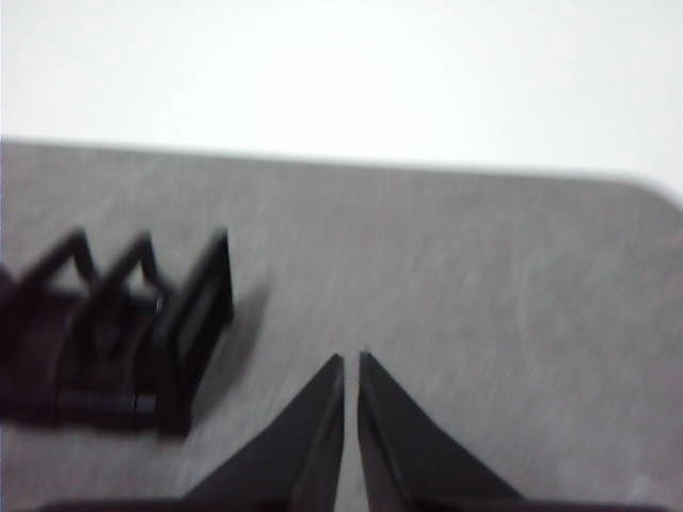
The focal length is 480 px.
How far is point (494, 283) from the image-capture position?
0.45m

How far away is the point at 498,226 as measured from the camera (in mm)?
554

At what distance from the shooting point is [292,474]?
0.07 metres

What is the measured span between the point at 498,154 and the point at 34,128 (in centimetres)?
68.5

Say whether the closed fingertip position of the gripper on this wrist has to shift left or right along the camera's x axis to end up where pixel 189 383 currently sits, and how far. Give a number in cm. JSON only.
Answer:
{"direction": "left", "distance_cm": 9.3}

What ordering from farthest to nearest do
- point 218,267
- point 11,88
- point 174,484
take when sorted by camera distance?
1. point 11,88
2. point 218,267
3. point 174,484

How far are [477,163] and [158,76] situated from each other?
47.1cm

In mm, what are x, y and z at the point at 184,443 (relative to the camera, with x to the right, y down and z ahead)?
(-94, 107, 273)

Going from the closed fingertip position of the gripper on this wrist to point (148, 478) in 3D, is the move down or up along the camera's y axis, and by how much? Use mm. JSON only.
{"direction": "down", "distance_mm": 88}

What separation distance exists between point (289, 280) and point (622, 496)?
0.28 meters

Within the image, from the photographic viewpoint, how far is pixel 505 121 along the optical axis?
0.68m

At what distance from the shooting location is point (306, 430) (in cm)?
8.4

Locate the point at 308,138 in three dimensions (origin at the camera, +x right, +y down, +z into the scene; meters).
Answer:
(-0.060, -0.171, 0.705)

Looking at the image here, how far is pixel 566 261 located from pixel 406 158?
30.1cm

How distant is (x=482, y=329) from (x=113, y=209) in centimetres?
40.9

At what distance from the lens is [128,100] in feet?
2.27

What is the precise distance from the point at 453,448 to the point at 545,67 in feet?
2.22

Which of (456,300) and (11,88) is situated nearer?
(456,300)

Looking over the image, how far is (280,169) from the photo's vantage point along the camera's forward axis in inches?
26.78

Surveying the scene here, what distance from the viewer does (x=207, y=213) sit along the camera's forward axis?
0.54 meters

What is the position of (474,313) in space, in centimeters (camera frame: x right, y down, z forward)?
(10.4, 4.9, 40.2)

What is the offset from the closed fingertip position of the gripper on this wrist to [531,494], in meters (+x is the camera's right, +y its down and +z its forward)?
(0.096, 0.099, 0.135)

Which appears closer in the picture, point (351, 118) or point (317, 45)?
point (317, 45)

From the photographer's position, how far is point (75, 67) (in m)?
0.67

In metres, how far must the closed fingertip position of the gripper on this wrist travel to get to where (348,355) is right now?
0.23

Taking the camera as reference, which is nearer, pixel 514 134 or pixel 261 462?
pixel 261 462

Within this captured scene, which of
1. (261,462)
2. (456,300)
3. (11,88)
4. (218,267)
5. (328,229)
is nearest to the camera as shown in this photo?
(261,462)
